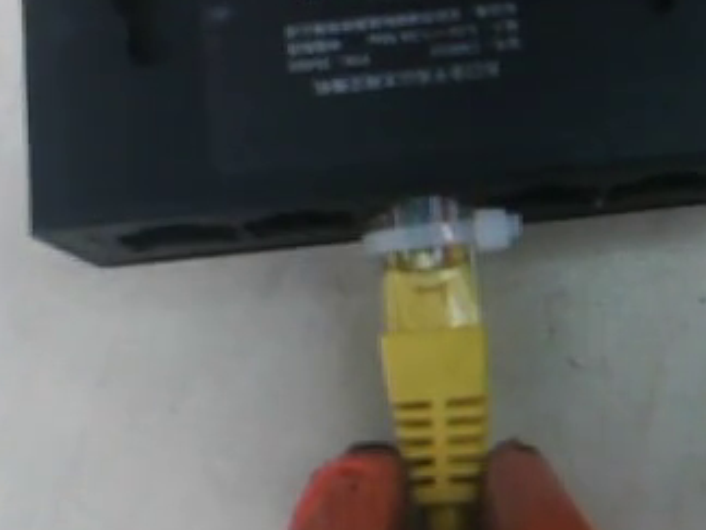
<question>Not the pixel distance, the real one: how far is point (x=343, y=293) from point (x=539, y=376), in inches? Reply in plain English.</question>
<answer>It comes to 1.0 inches.</answer>
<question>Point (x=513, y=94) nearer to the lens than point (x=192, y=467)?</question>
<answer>Yes</answer>
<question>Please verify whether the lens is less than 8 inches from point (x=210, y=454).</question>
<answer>Yes</answer>
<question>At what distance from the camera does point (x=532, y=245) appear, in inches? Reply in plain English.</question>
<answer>Roughly 5.2 inches.</answer>
